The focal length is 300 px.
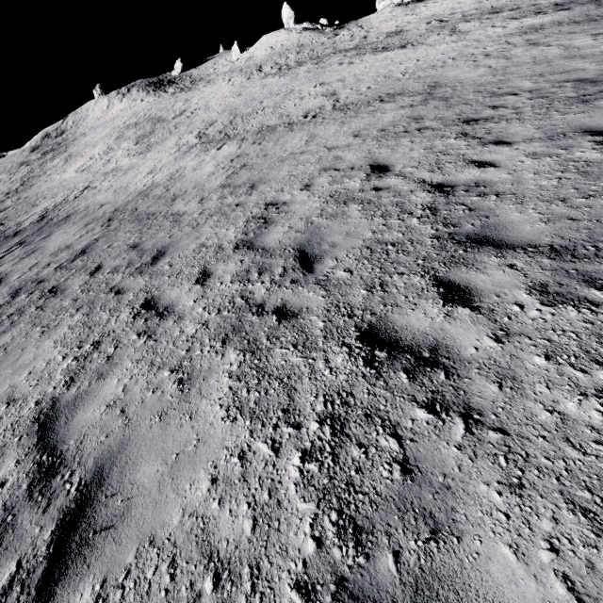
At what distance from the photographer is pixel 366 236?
4969mm

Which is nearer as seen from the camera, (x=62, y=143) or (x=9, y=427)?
(x=9, y=427)

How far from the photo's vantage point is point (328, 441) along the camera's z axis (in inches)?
94.3

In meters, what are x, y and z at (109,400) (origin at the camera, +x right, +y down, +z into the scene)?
(-2.26, 1.17, 3.56)

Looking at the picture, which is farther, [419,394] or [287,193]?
[287,193]

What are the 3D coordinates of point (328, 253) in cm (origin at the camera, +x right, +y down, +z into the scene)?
(43, -77, 485)

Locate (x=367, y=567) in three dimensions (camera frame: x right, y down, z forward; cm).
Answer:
(38, 153, 174)

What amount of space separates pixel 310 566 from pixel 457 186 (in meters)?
5.94

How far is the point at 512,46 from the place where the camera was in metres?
13.6

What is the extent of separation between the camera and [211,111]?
2828cm

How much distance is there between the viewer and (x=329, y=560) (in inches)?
71.4

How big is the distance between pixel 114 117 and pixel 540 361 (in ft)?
227

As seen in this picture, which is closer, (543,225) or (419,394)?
(419,394)

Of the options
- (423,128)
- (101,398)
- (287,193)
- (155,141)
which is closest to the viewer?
(101,398)

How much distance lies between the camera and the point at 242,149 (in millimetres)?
15148

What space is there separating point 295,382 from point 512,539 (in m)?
1.85

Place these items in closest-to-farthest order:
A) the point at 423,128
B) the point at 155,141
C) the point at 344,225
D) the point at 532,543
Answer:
the point at 532,543 < the point at 344,225 < the point at 423,128 < the point at 155,141

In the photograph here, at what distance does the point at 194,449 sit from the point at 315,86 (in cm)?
2487

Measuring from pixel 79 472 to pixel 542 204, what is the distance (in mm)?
6369

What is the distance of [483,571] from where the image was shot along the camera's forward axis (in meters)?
1.59

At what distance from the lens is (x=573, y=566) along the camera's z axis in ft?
4.97

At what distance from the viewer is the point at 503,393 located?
2.30 meters

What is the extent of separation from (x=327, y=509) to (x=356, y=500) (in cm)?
20
